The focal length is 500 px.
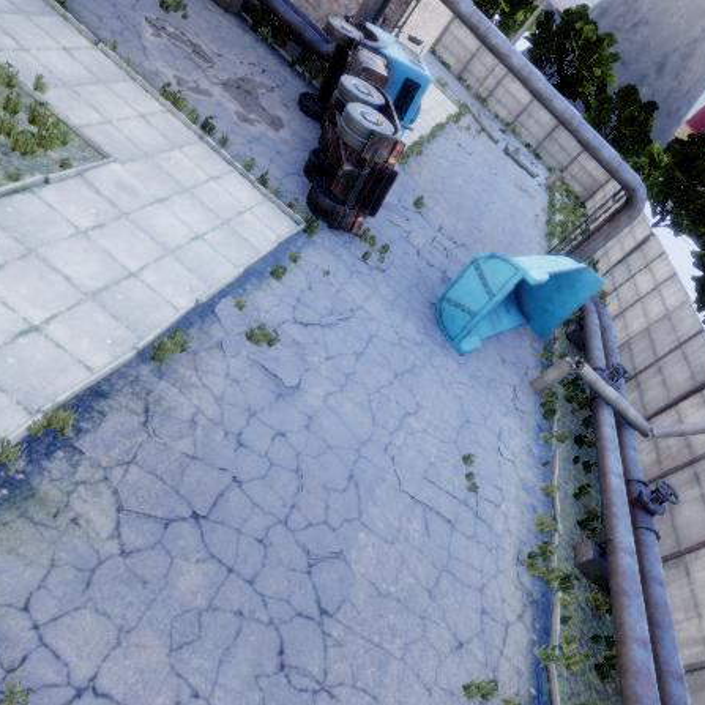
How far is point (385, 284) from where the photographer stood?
1367 cm

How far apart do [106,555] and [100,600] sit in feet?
1.58

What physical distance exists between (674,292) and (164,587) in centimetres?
2321

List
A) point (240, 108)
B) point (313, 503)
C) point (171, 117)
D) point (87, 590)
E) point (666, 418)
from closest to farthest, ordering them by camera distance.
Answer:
1. point (87, 590)
2. point (313, 503)
3. point (171, 117)
4. point (240, 108)
5. point (666, 418)

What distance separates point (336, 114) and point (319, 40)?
20.6 feet

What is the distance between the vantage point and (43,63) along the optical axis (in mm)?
10709

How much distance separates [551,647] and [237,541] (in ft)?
19.6

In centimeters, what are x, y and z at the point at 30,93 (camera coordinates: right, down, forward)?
(-593, -475, 985)

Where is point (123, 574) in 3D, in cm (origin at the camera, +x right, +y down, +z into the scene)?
(-261, 256, 576)

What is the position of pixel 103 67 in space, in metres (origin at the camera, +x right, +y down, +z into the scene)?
(-5.57, -6.38, 11.94)

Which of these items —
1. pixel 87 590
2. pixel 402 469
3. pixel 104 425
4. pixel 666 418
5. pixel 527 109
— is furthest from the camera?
pixel 527 109

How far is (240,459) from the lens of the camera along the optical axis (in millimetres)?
7621

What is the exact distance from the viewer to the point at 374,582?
25.1 ft

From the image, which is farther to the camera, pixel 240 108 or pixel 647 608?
pixel 240 108

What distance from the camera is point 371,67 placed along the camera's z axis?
1405 centimetres

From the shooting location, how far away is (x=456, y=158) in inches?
1039

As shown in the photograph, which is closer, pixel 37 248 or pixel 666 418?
pixel 37 248

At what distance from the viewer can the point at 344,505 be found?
8229 millimetres

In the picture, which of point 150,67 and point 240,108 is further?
point 240,108

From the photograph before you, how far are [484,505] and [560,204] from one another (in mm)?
31755

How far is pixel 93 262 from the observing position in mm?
8272

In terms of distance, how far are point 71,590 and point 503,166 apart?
33.2 metres

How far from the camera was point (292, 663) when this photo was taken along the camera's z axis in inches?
244
